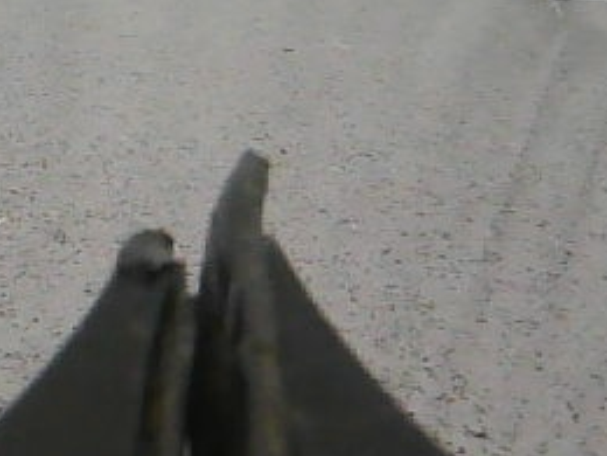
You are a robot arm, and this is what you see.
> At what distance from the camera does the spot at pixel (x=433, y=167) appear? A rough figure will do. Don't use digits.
forty-nine centimetres
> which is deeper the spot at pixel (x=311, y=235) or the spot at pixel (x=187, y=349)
the spot at pixel (x=311, y=235)
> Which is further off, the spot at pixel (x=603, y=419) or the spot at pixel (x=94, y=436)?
the spot at pixel (x=603, y=419)
